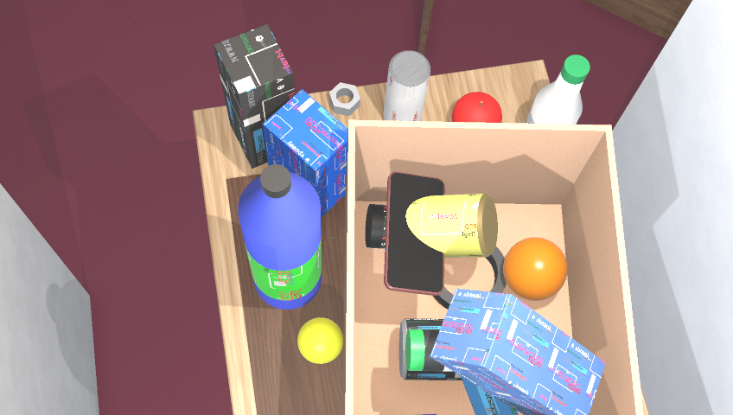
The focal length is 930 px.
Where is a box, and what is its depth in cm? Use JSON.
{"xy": [517, 354], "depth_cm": 92.2}
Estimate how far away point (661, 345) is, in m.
1.597
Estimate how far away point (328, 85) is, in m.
2.162
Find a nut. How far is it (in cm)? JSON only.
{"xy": [347, 92], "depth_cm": 130.6}
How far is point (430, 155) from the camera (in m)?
1.118
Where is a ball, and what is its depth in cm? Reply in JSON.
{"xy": [320, 341], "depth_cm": 112.0}
